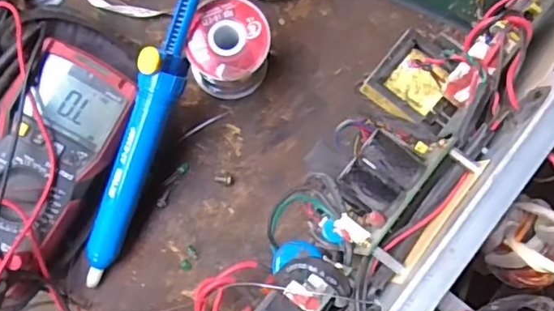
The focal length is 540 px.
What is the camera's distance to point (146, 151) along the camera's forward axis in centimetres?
40.0

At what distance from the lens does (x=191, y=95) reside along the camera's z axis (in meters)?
0.456

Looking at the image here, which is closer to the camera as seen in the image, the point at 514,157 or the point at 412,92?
the point at 514,157

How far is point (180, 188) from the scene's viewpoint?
445 mm

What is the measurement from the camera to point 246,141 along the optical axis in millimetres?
454

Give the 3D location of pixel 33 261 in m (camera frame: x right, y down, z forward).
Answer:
(-0.180, 0.078, 0.392)

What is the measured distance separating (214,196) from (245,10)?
0.152m

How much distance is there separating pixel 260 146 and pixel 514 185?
236mm

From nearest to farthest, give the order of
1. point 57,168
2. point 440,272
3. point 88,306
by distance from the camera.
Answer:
point 440,272 → point 57,168 → point 88,306

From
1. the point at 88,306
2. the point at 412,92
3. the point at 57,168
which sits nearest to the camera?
the point at 412,92

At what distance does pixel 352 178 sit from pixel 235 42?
0.177 meters

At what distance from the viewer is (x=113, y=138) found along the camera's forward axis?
0.402m

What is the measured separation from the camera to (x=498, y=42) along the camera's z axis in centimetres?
29.2

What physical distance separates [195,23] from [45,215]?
18.0 cm

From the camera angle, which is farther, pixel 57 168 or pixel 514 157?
pixel 57 168

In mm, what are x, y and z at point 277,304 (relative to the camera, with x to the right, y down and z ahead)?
(0, 73, 266)

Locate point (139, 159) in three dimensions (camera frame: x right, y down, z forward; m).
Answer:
(-0.103, 0.003, 0.399)

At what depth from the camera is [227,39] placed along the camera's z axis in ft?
1.303

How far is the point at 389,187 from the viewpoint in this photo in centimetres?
26.5

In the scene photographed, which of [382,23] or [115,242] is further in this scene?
[382,23]

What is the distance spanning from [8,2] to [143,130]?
5.85 inches

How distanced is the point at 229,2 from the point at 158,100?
0.090 meters

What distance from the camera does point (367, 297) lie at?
0.259 metres
